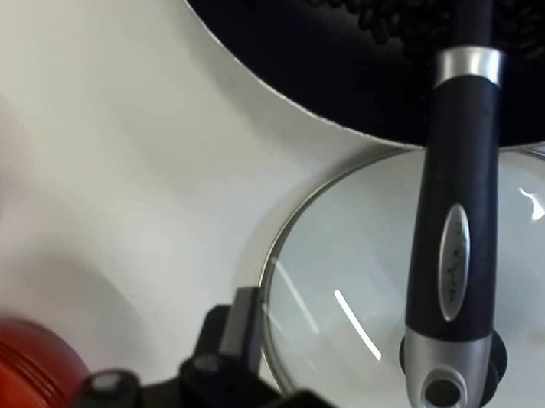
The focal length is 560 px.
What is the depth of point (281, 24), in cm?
27.3
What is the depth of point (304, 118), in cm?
31.9
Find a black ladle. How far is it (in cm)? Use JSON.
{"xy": [460, 174], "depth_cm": 18.6}
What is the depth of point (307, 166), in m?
0.330
